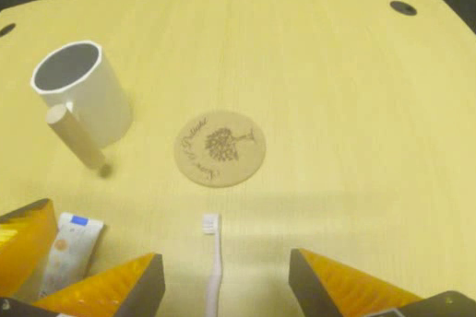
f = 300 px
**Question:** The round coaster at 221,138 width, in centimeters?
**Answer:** 8.6 centimeters

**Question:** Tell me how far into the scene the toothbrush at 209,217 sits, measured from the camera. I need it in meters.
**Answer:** 0.234 meters

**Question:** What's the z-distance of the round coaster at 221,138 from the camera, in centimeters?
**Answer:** 28.5 centimeters

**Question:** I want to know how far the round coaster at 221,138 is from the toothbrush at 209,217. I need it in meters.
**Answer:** 0.088 meters

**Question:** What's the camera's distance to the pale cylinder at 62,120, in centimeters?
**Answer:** 19.1 centimeters

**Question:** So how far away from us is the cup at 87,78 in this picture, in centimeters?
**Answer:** 22.3 centimeters

